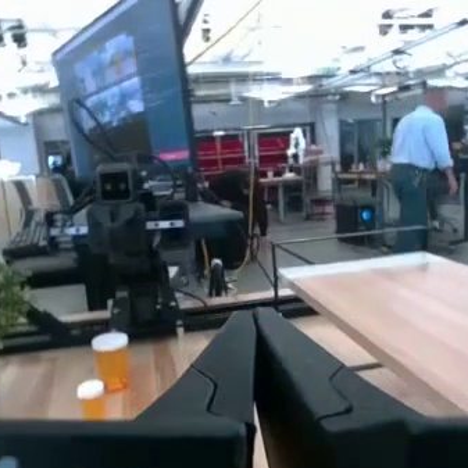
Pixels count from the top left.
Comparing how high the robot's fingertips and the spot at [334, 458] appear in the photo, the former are higher.
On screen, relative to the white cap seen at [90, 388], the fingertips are higher.
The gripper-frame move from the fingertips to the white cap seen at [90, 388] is 5.4 inches left, 9.4 inches down and 11.4 inches forward.
